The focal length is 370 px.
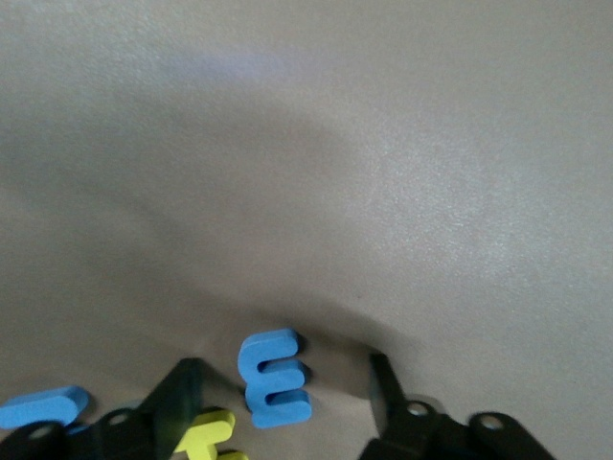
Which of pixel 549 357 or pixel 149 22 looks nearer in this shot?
pixel 149 22

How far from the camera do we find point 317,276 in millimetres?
144

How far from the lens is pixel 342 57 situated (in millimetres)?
132

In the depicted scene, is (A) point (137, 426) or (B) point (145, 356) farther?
(B) point (145, 356)

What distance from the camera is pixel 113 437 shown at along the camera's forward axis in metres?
0.099

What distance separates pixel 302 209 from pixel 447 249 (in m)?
0.059

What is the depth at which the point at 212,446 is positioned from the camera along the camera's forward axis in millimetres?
148

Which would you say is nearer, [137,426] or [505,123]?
[137,426]

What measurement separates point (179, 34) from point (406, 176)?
9.6 cm

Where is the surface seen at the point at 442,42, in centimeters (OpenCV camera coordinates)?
(4.8, -6.8, 13.2)

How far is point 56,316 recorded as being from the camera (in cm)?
14.4

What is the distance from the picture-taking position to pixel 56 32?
0.421 feet

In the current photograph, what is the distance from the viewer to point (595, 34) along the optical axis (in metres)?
0.133

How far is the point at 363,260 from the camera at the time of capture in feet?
0.470

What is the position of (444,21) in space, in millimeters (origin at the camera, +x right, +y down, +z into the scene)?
(49, -75, 131)

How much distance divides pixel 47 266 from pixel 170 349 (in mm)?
56

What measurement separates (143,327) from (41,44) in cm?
10.8

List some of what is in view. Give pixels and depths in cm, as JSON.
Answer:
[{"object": "yellow letter", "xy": [203, 436], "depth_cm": 14.4}]
